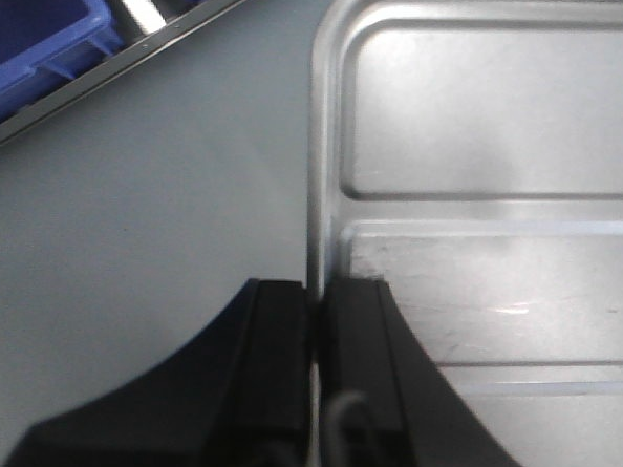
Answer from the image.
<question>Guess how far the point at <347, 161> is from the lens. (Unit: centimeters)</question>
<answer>11.8 cm</answer>
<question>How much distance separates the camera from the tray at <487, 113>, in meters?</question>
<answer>0.118 m</answer>
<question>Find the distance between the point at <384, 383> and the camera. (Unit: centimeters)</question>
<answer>8.5 cm</answer>
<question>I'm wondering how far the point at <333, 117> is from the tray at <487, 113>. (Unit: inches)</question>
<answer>1.4 in</answer>
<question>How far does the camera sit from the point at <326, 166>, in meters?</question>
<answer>0.114 m</answer>
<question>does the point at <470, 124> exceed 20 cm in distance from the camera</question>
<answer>No</answer>
